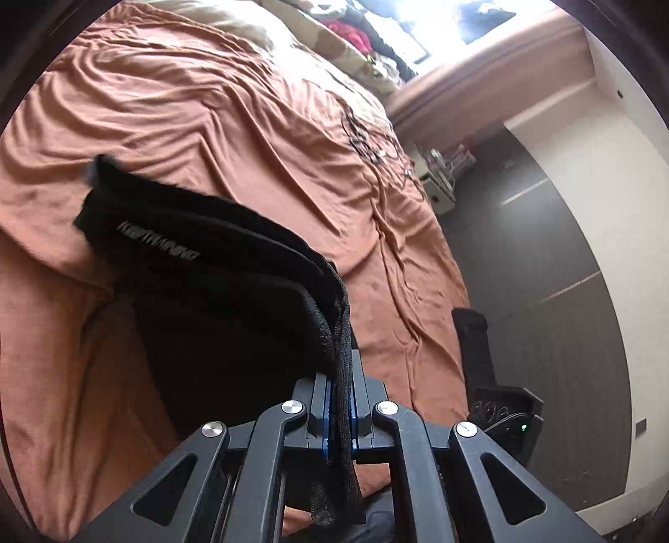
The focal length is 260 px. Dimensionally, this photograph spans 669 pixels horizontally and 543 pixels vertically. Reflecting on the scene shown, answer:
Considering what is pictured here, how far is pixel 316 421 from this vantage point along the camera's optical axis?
0.073m

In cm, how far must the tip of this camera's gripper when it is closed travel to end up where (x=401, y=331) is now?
32.0

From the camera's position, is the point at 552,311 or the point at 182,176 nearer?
the point at 182,176

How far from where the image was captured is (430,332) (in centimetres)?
48.8

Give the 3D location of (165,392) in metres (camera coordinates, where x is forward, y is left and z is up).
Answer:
(0.161, 0.136, -0.082)

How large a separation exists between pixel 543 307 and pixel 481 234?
0.633 m

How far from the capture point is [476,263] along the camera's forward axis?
148.9 cm

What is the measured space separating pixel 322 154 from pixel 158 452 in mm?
534

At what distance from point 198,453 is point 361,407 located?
0.176 feet

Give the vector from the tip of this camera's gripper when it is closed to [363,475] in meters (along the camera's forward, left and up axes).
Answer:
(0.123, -0.034, -0.193)

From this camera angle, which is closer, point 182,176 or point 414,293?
point 182,176

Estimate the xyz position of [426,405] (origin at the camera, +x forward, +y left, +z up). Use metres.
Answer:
(0.394, -0.157, -0.201)

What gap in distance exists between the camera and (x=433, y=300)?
57.2 cm

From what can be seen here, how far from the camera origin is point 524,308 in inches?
47.99

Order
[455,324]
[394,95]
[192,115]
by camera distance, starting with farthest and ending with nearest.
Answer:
1. [394,95]
2. [455,324]
3. [192,115]

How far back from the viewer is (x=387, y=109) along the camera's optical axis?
1.271 metres

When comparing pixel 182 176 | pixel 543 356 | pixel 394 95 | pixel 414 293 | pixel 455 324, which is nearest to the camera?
pixel 182 176

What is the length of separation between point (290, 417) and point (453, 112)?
1.868 metres

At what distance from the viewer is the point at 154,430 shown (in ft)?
0.463

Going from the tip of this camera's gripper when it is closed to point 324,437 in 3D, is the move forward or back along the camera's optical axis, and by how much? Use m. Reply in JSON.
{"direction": "back", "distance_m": 0.061}

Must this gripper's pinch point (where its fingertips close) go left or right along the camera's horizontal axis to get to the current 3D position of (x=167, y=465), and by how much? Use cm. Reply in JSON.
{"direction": "left", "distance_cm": 4.6}

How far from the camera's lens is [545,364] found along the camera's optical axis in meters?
1.054

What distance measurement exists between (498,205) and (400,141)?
790 mm

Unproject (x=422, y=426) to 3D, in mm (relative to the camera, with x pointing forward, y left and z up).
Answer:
(67, -26, -41)

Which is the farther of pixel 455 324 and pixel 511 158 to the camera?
pixel 511 158

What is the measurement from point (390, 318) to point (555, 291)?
1361 millimetres

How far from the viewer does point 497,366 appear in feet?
4.162
